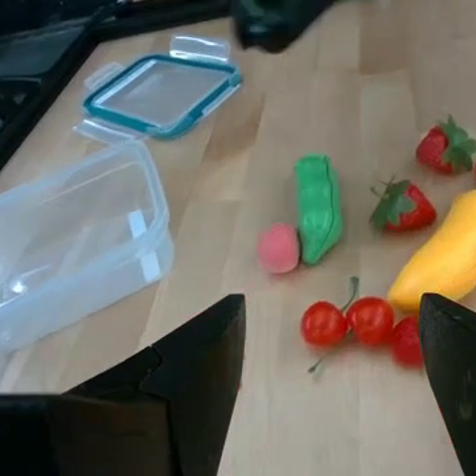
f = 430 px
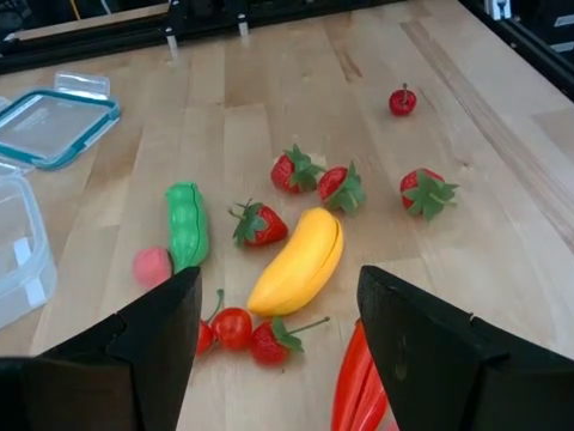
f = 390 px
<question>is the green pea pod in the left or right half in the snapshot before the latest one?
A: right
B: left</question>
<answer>A</answer>
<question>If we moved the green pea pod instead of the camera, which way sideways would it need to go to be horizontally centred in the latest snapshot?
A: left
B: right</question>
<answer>B</answer>
